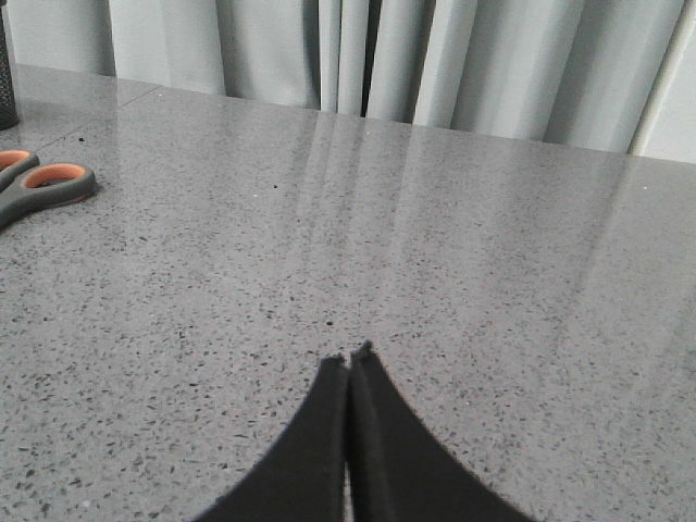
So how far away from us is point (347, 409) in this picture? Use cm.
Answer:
8.9cm.
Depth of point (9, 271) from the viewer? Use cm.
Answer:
26.4cm.
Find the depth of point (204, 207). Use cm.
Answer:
35.9cm.
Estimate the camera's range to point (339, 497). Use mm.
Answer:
66mm.
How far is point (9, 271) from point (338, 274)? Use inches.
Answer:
6.5in.
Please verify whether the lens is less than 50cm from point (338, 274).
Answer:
Yes.
